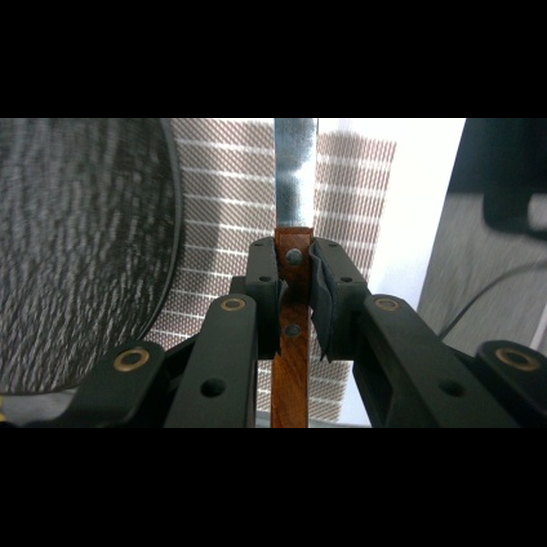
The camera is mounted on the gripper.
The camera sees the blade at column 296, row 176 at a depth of 3.9 inches.
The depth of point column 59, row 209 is 5.5 inches.
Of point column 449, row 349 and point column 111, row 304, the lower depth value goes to point column 449, row 349.
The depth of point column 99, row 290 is 5.7 inches.
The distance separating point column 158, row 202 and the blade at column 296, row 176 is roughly 2.6 inches.
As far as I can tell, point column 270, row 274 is 3.3 inches from the camera.
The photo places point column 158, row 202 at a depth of 5.0 inches.
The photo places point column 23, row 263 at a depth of 5.8 inches.
